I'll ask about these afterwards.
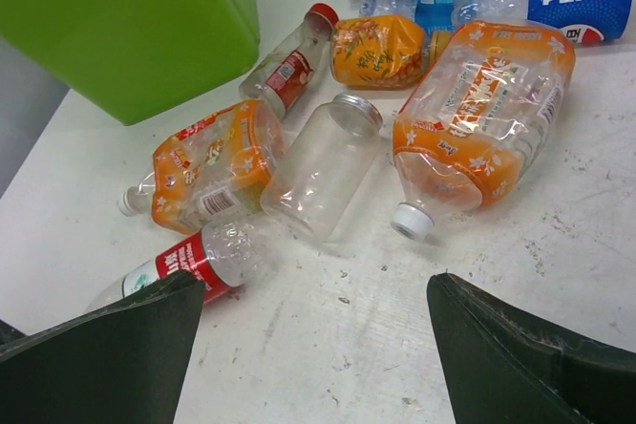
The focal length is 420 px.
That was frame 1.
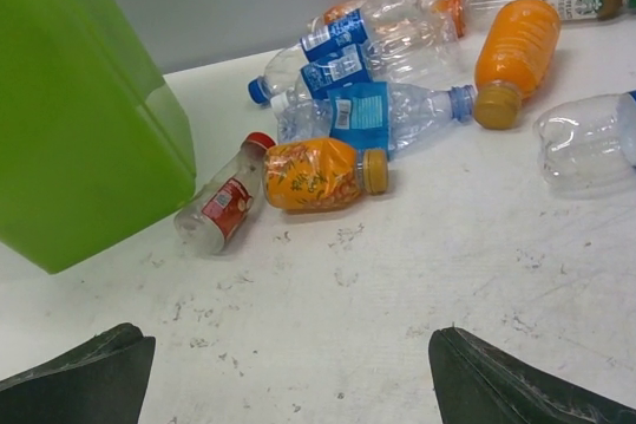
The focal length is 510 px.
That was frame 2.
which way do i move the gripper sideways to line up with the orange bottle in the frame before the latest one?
right
